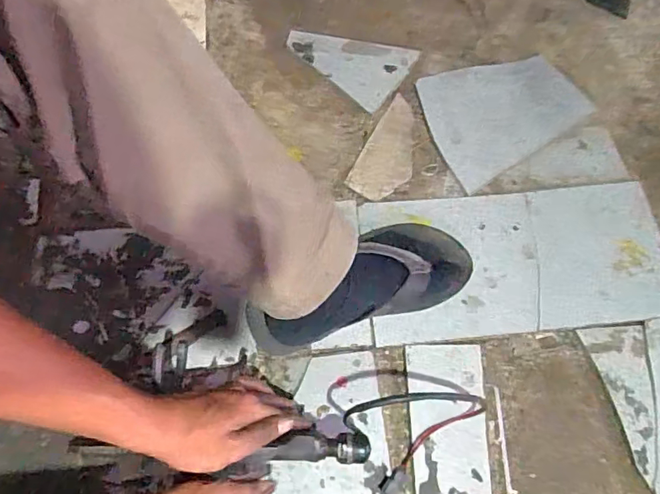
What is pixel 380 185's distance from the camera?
2.217 feet

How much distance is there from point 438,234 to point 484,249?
64mm

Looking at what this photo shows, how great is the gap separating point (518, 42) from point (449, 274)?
1.293 feet

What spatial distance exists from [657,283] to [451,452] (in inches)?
12.84

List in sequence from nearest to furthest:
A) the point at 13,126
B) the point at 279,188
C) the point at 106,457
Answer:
the point at 13,126 → the point at 279,188 → the point at 106,457

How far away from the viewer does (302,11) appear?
787 mm

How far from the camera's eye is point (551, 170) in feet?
2.210

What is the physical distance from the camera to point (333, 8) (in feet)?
2.561

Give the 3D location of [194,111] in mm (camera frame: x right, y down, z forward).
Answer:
(-88, -88, 326)

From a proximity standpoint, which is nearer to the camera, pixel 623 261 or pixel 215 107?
pixel 215 107

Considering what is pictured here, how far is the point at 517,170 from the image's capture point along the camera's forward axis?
0.675 meters

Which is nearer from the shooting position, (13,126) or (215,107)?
(13,126)

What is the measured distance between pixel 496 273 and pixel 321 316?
22.9 centimetres

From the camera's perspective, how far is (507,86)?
0.716m

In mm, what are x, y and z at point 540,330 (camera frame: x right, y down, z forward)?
(252, 100, 603)

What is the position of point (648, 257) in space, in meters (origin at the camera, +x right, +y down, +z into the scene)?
(0.394, 0.013, 0.622)

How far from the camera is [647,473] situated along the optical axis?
53.9cm

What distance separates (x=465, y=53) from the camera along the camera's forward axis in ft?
2.440

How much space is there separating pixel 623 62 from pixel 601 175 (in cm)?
19.3

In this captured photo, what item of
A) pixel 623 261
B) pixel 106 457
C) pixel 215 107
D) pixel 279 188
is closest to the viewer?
pixel 215 107

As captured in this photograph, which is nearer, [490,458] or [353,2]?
[490,458]

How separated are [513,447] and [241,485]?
304mm

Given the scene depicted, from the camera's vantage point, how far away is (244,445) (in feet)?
1.371
